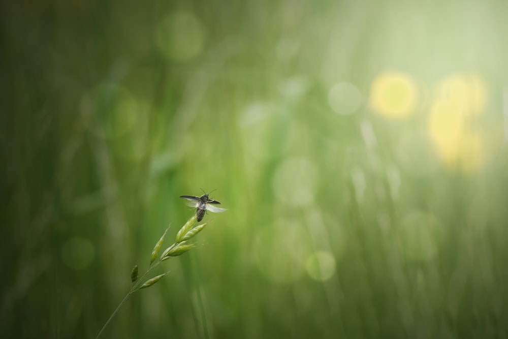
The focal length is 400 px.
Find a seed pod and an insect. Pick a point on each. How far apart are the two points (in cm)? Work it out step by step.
Seed pod: at (157, 247), depth: about 13.9 cm
Insect: at (202, 205), depth: about 15.3 cm
Difference in the image plane: about 1.9 cm
Depth difference = 15.3 - 13.9 = 1.4 cm
Total distance = sqrt(difference in the image plane^2 + depth difference^2) = sqrt(1.9^2 + 1.4^2) = 2.4 cm
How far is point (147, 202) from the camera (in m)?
0.222
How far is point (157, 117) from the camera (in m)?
0.229
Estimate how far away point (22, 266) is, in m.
0.229
